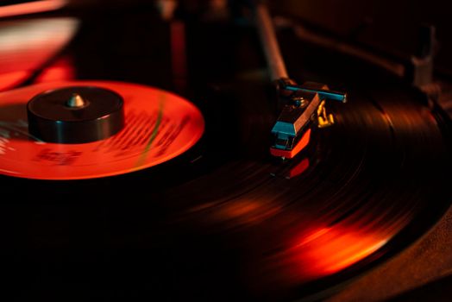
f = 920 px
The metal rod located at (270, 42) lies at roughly 94.1 centimetres from the camera.
